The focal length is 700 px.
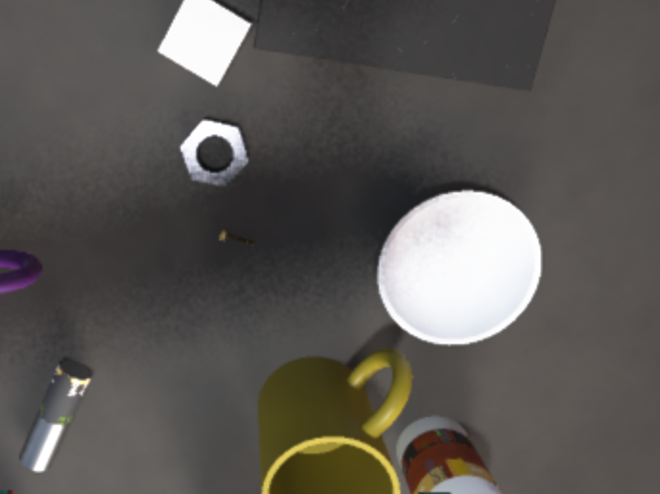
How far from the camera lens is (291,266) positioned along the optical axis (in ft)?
1.341

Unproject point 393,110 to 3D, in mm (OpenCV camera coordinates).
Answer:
(33, -74, 391)

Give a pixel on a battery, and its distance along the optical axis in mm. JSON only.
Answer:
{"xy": [54, 416], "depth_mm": 394}

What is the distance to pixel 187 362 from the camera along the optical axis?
41.7 centimetres

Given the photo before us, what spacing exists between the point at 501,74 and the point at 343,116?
0.266ft

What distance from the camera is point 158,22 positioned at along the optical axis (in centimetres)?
36.3

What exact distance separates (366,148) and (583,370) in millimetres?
193

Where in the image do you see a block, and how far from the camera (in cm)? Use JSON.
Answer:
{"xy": [204, 37], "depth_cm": 33.7}

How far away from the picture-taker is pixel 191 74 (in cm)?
37.2

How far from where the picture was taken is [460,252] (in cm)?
41.4

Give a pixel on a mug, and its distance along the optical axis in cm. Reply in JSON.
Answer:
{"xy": [330, 475], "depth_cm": 41.7}

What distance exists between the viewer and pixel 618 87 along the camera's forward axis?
40.3cm

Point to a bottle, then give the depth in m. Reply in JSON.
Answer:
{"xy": [462, 473], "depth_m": 0.388}

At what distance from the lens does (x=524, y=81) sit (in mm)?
373

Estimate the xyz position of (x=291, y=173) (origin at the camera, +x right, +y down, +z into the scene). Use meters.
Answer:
(-0.022, -0.041, 0.394)

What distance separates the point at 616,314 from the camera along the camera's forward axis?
0.441 meters

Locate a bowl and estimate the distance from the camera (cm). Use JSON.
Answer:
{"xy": [458, 268], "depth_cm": 41.7}

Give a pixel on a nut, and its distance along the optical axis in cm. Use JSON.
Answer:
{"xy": [206, 172], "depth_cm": 37.0}
